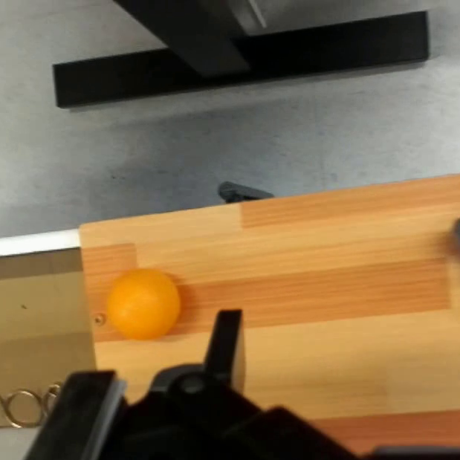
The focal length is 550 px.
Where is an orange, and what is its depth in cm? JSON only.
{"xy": [143, 311], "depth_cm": 32.2}
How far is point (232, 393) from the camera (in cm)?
11.1
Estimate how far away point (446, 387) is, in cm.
32.6
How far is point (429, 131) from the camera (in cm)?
83.3
